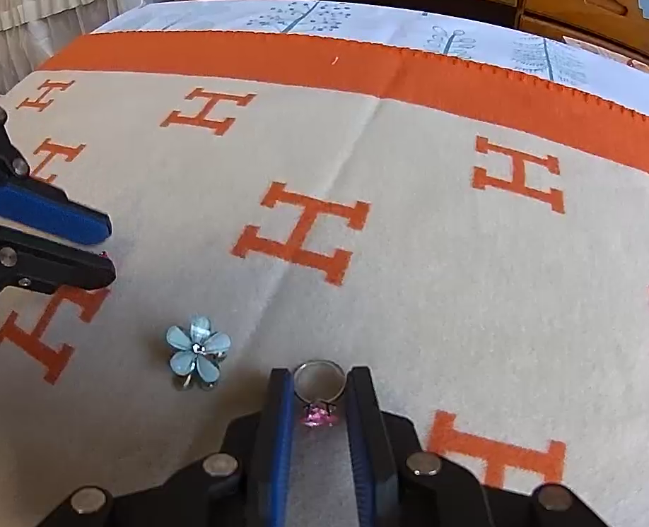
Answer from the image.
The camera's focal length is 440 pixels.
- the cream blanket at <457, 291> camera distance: 15 cm
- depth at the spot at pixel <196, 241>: 17 cm
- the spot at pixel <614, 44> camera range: 63 cm
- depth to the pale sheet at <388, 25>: 32 cm
